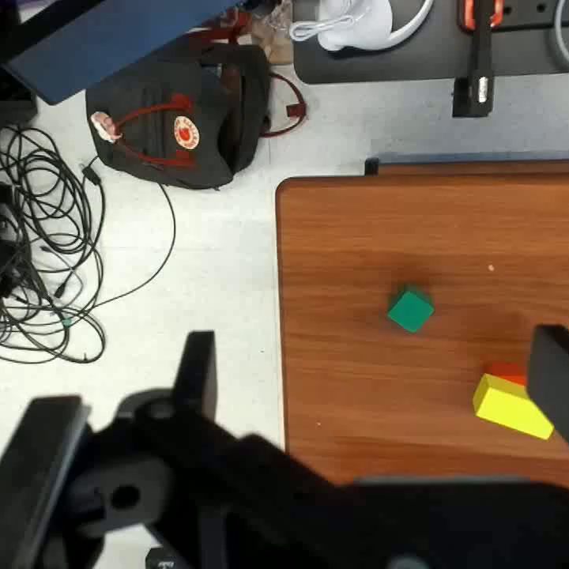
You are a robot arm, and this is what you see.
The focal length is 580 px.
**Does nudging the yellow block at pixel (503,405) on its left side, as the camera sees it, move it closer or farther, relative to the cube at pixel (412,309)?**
Farther.

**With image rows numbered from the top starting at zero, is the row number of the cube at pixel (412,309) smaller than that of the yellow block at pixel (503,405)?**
Yes.

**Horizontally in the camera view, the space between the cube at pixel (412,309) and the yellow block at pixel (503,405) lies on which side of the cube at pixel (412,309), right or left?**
Right.

